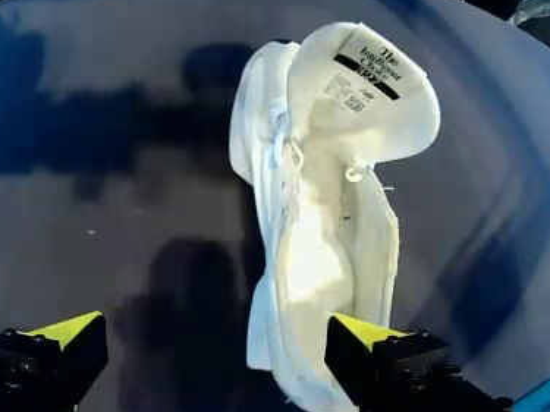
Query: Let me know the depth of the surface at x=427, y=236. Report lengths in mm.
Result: It's roughly 282 mm from the lens.
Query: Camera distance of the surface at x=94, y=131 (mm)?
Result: Approximately 257 mm.
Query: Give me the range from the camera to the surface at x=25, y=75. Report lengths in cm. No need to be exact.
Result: The depth is 26 cm.
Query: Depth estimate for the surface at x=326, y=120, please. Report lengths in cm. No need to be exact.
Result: It's roughly 18 cm from the lens.
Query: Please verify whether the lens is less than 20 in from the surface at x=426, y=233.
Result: yes
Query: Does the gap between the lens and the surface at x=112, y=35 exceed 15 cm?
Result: yes
